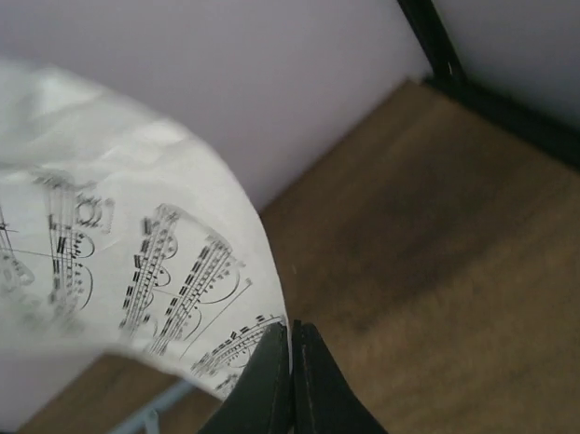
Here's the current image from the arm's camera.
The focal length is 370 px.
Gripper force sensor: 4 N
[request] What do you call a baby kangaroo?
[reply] A baby kangaroo is called a joey.
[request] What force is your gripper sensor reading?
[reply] My gripper force sensor reads 4 N.
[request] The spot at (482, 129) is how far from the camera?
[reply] Approx. 16.5 inches
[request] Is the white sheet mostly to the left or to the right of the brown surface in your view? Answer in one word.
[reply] Left
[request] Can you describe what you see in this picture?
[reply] A curved white sheet with black printed lines and symbols is at the tips of my black gripper, with a blurry brown surface behind it and grey areas beyond.
